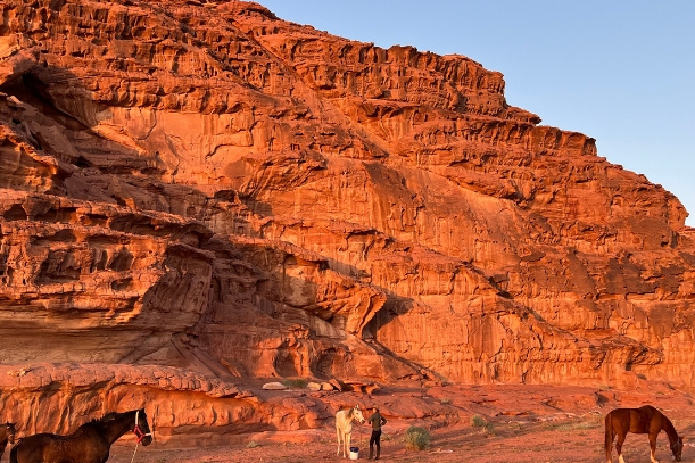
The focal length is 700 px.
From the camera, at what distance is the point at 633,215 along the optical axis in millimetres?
57901

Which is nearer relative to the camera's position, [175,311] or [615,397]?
[175,311]

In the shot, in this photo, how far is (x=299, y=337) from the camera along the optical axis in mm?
33047

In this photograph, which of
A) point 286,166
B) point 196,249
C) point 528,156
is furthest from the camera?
point 528,156

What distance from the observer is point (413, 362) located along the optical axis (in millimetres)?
39995

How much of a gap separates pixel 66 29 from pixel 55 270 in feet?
92.7

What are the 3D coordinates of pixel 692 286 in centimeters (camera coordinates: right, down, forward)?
(2621, 416, 5297)

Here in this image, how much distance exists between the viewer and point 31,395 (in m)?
19.8

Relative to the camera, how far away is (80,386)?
2049 cm

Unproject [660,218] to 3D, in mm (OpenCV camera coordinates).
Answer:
(26278, -1045, 58631)

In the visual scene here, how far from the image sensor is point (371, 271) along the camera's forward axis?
1658 inches

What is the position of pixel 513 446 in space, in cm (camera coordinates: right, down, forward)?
(501, 648, 2094)

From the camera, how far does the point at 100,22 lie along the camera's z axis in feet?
154

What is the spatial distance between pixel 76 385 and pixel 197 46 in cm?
3536

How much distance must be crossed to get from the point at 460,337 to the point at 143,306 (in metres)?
21.9

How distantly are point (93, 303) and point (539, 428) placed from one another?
57.1 ft

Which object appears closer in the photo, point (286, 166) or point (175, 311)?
point (175, 311)

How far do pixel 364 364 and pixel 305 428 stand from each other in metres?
11.8

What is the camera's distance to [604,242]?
54.8 m

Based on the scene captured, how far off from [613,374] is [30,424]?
36.6 meters

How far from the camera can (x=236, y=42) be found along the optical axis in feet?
176

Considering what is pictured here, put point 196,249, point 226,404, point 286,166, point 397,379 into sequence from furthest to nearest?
point 286,166 > point 397,379 > point 196,249 > point 226,404
